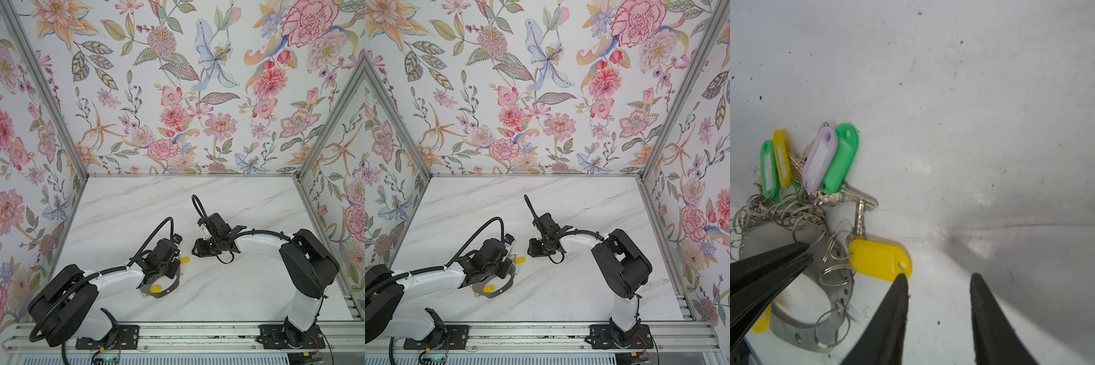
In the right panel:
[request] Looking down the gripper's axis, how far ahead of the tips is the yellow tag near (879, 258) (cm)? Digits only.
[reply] 3.2
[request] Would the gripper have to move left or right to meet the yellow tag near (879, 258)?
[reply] left
